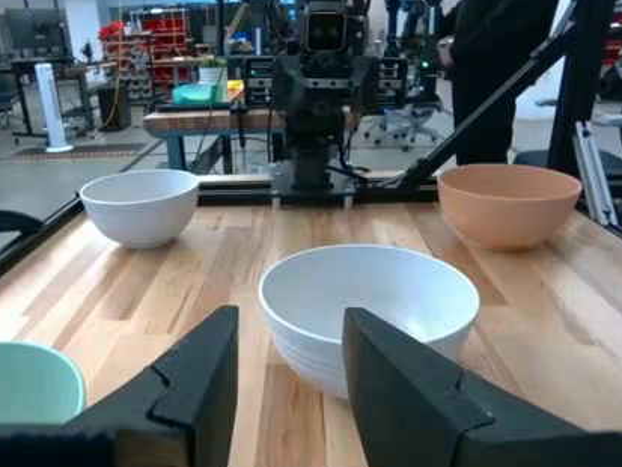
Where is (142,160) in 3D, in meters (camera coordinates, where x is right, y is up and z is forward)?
(-1.589, 0.685, 4.448)

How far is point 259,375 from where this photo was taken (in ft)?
1.219

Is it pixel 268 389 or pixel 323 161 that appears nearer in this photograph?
pixel 268 389

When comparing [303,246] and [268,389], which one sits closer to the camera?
[268,389]

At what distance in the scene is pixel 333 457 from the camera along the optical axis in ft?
0.983

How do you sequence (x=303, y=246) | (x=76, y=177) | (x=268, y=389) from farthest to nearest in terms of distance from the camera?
1. (x=76, y=177)
2. (x=303, y=246)
3. (x=268, y=389)

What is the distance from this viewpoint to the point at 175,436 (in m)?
0.053

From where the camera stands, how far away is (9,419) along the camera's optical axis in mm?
278

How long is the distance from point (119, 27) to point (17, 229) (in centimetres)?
494.4

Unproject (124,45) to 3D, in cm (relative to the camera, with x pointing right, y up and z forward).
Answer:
(-198.2, 198.6, 500.6)

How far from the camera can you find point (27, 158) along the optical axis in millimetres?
4731

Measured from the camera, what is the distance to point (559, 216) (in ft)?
1.823

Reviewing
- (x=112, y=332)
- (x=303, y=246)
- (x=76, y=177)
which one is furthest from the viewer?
(x=76, y=177)

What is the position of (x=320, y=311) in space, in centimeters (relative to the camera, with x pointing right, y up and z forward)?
(0.6, -6.6, 41.9)

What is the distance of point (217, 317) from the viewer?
3.80 inches

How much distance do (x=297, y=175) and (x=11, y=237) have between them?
41.5 centimetres

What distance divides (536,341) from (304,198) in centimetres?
40.1

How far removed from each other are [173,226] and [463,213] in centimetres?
34.1

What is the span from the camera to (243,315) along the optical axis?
0.453m

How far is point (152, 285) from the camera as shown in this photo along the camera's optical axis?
508 millimetres

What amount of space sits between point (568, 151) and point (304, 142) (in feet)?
1.224

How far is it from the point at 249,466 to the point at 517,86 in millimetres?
624

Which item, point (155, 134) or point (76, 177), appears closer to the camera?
point (155, 134)
